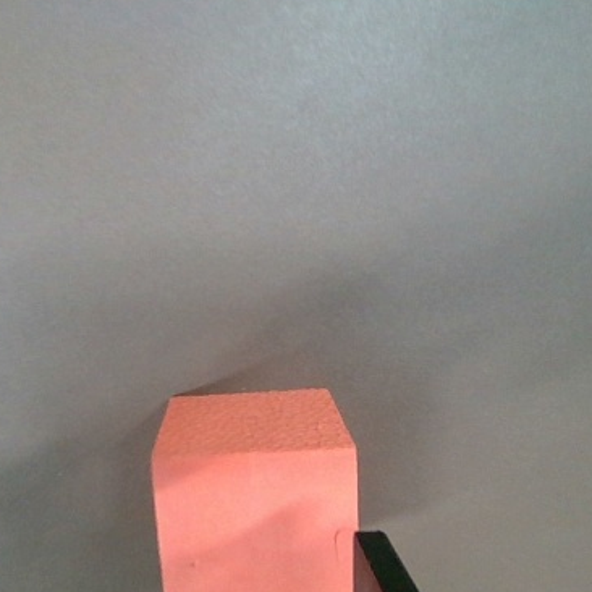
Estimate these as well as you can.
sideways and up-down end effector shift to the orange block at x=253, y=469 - 2 cm to the right and 1 cm up
